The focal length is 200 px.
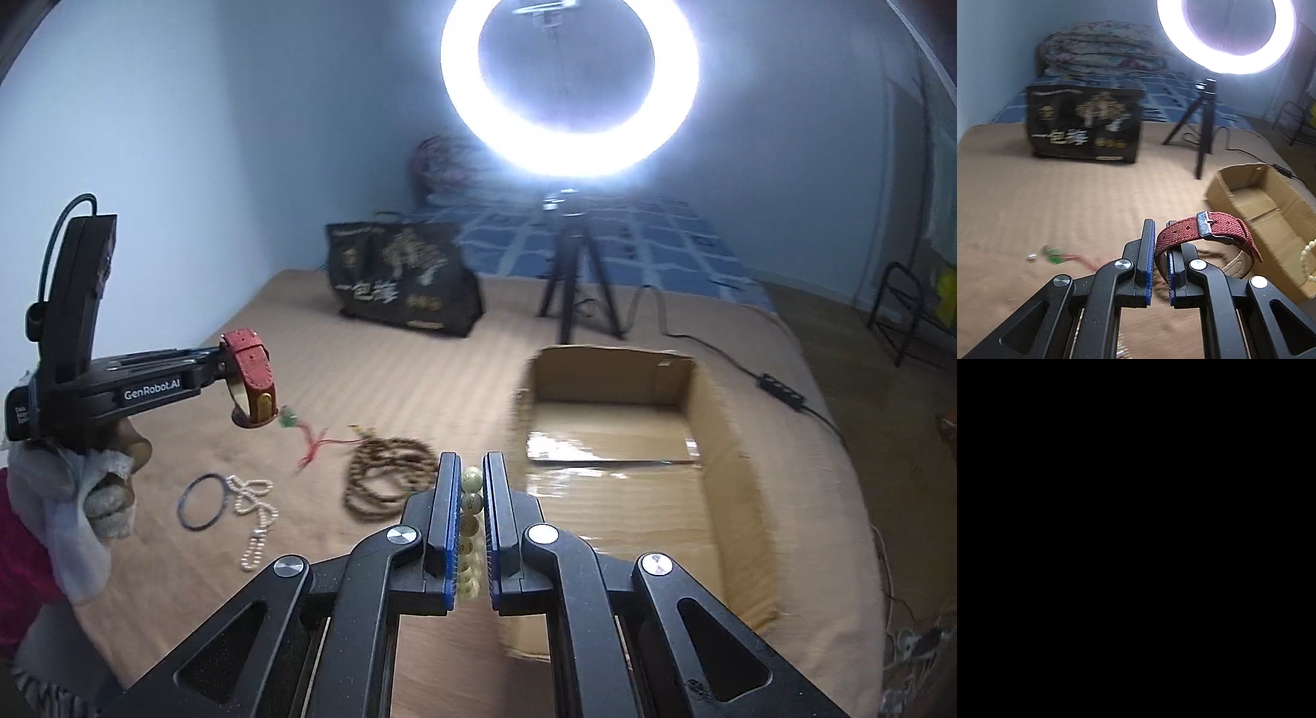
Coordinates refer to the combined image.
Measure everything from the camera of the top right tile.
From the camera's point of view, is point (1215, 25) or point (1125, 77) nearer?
point (1215, 25)

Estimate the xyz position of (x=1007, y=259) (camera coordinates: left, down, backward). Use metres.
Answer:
(0.184, 0.111, -0.215)

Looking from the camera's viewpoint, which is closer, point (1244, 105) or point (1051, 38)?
point (1051, 38)

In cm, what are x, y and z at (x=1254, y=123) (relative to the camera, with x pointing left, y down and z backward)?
(-116.8, -56.1, -167.2)

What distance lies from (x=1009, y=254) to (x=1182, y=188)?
0.32 m

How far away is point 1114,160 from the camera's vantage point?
39.2cm

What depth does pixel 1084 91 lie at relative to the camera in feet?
1.04

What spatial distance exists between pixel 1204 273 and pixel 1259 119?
2305 millimetres

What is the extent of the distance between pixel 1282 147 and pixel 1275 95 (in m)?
0.76

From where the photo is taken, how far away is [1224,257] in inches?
10.07

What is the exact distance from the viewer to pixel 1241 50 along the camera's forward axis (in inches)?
10.48

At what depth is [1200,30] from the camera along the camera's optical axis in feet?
0.83

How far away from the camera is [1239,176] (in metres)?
0.35

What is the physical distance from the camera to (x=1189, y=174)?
0.40 metres

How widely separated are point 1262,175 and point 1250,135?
0.32m

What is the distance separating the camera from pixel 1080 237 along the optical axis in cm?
26.6

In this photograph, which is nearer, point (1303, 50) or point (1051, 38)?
point (1051, 38)

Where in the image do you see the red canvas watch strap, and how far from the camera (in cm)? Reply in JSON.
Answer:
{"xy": [1206, 233], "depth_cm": 8.7}
